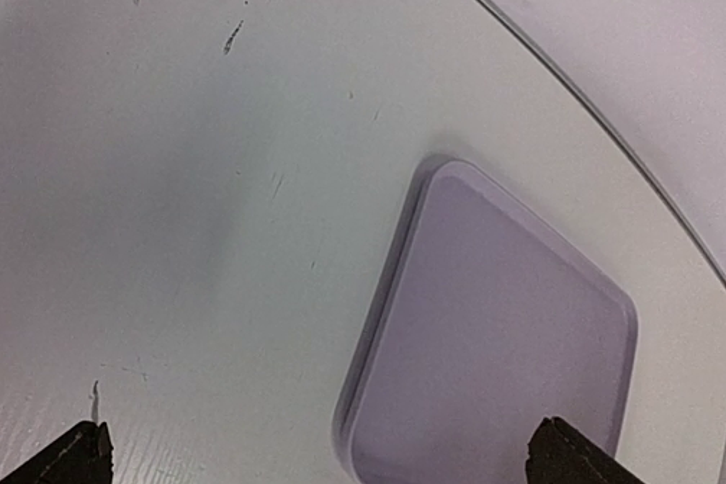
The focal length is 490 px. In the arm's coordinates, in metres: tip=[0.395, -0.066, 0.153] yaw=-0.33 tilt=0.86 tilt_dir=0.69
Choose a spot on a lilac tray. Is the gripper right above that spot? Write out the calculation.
Lilac tray: at (502, 332)
Spot straight below the gripper: (159, 384)
Error right in the image ≈ 0.232 m
Error up in the image ≈ 0.024 m
Image right, in the arm's axes = (cos(yaw), sin(yaw)) = (cos(-0.33), sin(-0.33)) = (0.946, -0.324)
Image up, in the arm's axes = (-sin(yaw), cos(yaw)) = (0.324, 0.946)
Move = error right · image right + error up · image up = 0.232 · (0.946, -0.324) + 0.024 · (0.324, 0.946) = (0.227, -0.052) m
New position = tip + move = (0.395, -0.066) + (0.227, -0.052) = (0.622, -0.118) m
Distance to move = √(0.227² + (-0.052)²) = 0.233 m
Lined up (within 0.02 m)? 0.233 ≥ 0.02, so no
